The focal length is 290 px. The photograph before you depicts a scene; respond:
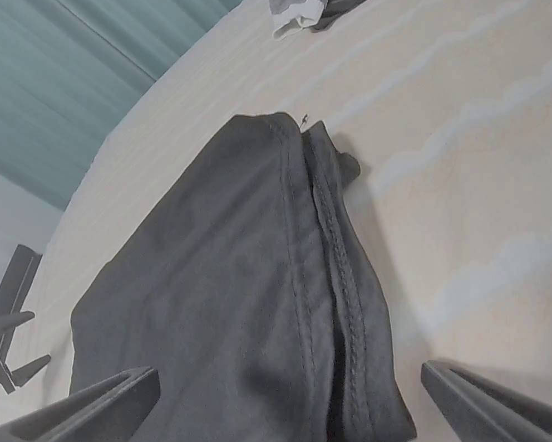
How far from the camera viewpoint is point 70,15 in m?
1.17

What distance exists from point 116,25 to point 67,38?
31.5 centimetres

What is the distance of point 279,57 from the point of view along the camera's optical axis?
345 mm

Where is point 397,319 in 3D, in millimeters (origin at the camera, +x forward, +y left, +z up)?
(108, -49, -40)

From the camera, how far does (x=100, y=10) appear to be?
3.919 ft

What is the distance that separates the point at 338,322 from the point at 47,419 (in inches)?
4.00

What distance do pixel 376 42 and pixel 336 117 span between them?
0.10 meters

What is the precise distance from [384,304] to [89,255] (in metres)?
0.52

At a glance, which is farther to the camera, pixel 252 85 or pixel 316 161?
pixel 252 85

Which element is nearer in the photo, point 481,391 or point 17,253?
point 481,391

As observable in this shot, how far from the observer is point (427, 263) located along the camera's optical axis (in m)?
0.11

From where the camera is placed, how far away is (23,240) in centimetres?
190.7

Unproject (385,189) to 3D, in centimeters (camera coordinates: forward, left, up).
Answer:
(14.5, -5.7, 1.7)

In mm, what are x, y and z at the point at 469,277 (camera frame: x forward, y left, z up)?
(97, -75, -22)

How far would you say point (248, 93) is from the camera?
33.9cm

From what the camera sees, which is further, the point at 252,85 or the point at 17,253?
the point at 17,253

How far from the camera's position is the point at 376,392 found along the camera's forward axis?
0.09 metres

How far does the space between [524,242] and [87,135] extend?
229.7 cm

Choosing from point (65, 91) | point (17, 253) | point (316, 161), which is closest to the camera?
point (316, 161)

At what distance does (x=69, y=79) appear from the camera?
1455mm

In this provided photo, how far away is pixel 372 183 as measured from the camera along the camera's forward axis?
0.15 meters

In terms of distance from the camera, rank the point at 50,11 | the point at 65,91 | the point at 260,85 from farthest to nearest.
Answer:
the point at 65,91, the point at 50,11, the point at 260,85

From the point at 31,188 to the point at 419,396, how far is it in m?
2.93
